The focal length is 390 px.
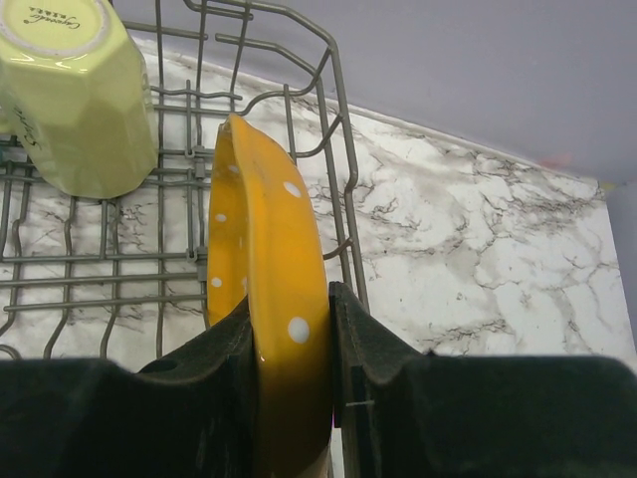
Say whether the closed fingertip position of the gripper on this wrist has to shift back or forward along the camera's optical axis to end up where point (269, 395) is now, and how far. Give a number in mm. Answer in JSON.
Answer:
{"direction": "back", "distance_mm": 52}

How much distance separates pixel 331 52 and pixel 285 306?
230 mm

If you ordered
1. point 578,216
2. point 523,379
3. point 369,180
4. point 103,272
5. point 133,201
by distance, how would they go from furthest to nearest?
point 578,216 > point 369,180 > point 133,201 > point 103,272 > point 523,379

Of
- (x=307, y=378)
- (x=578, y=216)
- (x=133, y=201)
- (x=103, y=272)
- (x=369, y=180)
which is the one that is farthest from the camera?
(x=578, y=216)

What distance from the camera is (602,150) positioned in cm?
43.4

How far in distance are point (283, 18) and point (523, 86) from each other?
0.736 feet

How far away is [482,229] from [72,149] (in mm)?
354

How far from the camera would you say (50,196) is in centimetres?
27.2

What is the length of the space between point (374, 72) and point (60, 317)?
0.317 metres

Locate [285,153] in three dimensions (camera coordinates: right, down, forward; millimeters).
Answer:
(-13, -32, 144)

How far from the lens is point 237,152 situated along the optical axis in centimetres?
12.9

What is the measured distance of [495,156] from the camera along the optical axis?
43.5 cm

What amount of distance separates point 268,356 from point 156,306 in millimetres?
203

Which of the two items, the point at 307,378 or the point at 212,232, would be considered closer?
the point at 307,378

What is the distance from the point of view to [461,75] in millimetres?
350

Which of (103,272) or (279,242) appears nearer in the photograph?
(279,242)

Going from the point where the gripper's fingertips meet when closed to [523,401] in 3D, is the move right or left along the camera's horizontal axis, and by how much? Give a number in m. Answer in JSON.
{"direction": "right", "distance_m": 0.022}

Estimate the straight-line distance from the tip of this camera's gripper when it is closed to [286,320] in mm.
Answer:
47

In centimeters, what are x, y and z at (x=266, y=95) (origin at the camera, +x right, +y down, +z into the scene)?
(-4.6, -12.3, 32.7)

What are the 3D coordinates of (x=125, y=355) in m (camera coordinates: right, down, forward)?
(-0.130, 0.075, 0.256)

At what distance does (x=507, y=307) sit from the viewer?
14.72 inches

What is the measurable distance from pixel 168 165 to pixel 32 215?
3.85 inches

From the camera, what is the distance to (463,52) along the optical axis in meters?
0.327

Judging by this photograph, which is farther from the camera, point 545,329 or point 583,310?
point 583,310

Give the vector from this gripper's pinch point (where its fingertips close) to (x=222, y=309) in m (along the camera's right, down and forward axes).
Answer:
(-0.052, 0.019, 0.077)

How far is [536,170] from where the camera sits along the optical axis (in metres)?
0.450

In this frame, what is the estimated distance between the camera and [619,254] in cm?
46.8
